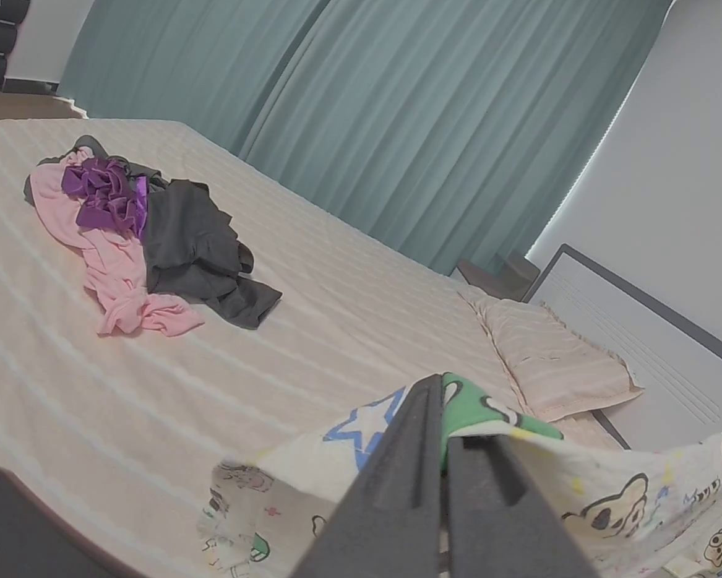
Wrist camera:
### Work out which of the spot at (232, 65) and the spot at (503, 304) is closer to the camera.
spot at (503, 304)

### Depth reading at the spot at (611, 363), in m? Digits only.
0.855

### Is the spot at (352, 314) set back farther from the camera than the spot at (571, 18)?
no

